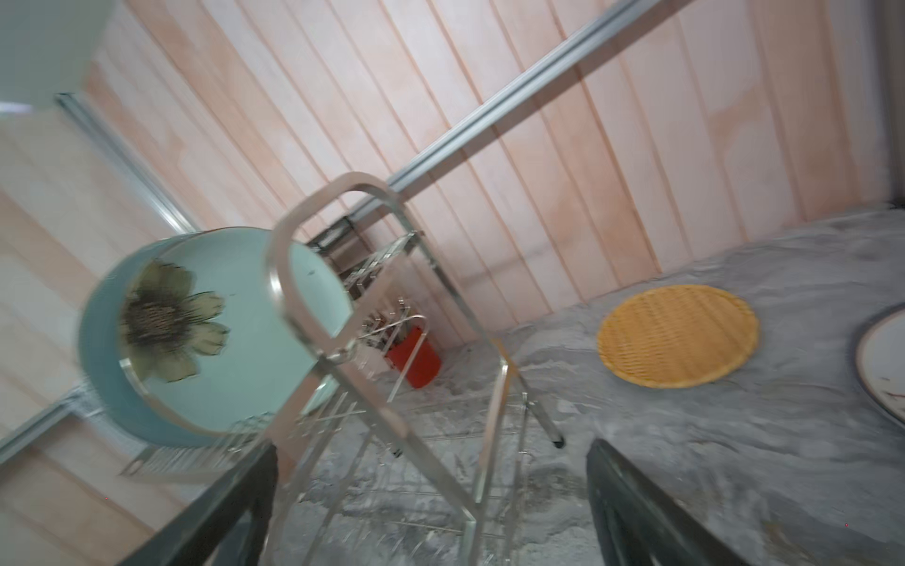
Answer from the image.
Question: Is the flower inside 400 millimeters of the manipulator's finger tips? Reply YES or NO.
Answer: YES

